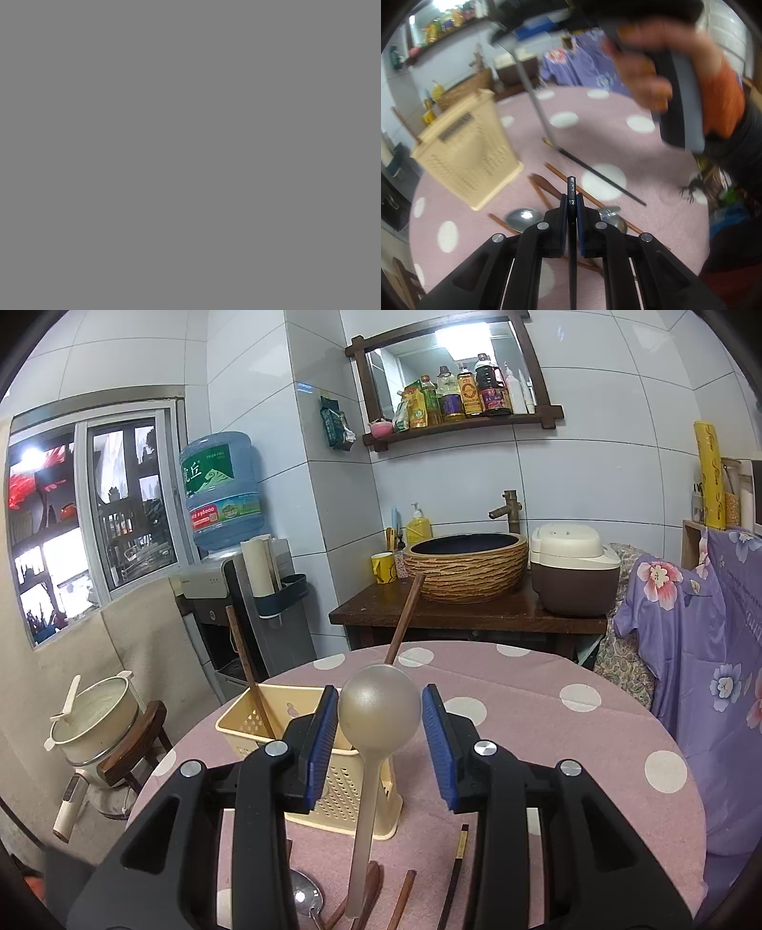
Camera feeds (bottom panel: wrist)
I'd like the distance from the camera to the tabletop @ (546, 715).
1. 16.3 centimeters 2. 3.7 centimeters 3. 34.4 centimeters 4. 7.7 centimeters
3
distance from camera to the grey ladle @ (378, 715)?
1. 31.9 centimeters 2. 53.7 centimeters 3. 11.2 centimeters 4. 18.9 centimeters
3
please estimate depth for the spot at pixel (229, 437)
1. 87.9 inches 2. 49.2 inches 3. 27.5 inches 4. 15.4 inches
3
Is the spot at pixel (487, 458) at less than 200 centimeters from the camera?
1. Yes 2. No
1
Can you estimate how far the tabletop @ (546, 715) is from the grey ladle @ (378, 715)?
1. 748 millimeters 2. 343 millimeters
2
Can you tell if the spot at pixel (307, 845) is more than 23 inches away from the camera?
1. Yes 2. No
2
